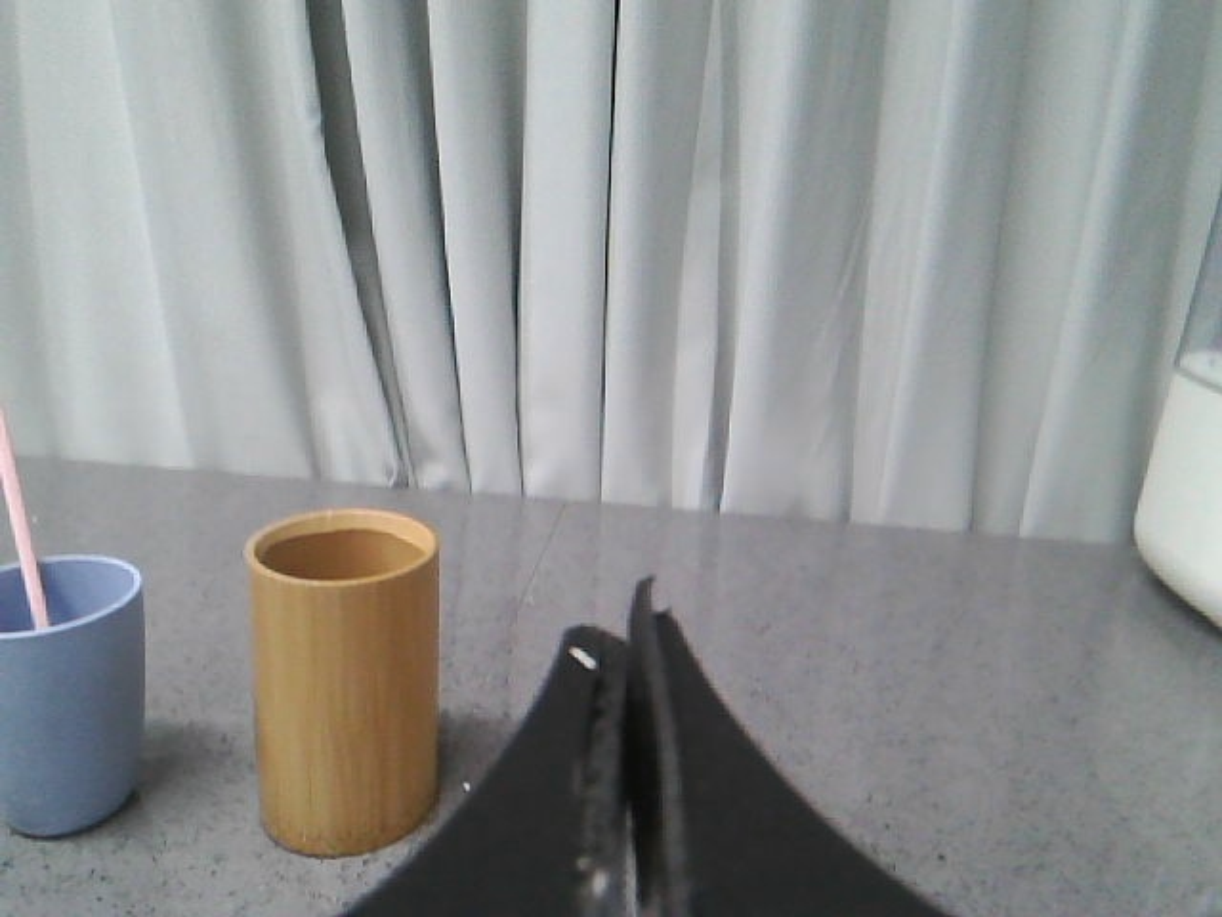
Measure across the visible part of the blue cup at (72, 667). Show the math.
Physical size ≈ 12.2 cm
Edge pixels: (72, 556), (72, 831)
Size in pixels = 831 − 556 = 275 px
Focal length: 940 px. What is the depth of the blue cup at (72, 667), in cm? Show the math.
Depth = focal length × physical size ÷ size in pixels = 940 × 12.2 ÷ 275 = 41.7 cm
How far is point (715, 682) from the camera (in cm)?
56.3
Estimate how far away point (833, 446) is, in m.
0.82
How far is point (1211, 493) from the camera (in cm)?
64.2
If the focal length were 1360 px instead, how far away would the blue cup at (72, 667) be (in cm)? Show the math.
Depth = focal length × physical size ÷ size in pixels = 1360 × 12.2 ÷ 275 = 60.3 cm
